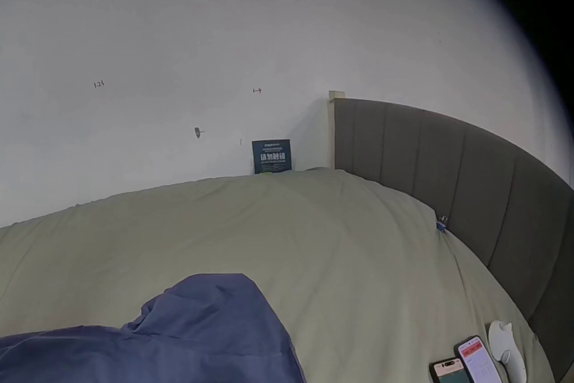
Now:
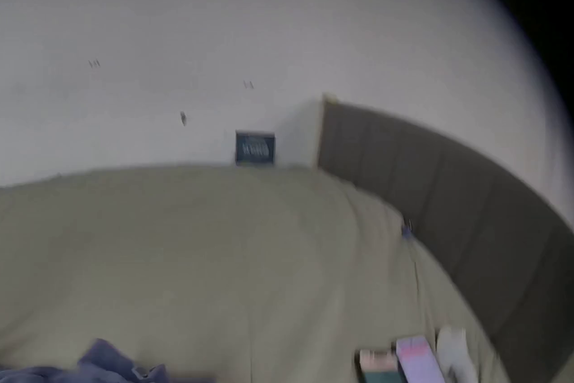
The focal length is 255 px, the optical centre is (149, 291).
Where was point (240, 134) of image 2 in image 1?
[256, 143]
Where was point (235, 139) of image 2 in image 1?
[252, 148]
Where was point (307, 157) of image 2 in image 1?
[323, 159]
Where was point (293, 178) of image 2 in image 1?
[320, 183]
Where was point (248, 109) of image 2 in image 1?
[260, 116]
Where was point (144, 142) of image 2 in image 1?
[159, 161]
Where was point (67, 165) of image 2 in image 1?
[82, 193]
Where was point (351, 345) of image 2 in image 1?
[425, 354]
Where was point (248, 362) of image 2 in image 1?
out of view
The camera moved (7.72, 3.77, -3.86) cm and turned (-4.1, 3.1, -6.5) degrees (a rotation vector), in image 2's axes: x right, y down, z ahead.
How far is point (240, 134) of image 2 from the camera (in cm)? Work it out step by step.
Same point in image 1: (256, 143)
Lens distortion: too large to triangulate
Depth ~ 91.4 cm
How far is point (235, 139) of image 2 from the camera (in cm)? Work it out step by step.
Same point in image 1: (252, 148)
Lens distortion: too large to triangulate
Depth ~ 93.0 cm
